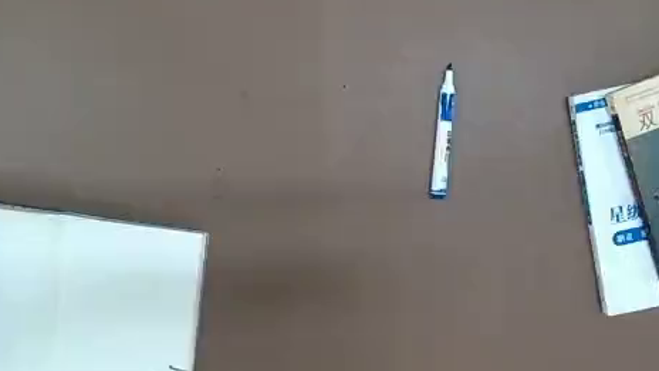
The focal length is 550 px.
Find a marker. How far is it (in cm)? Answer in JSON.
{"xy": [448, 91], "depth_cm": 55.9}
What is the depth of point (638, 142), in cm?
55.6
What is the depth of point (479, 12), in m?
0.558
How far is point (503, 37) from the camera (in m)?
0.561
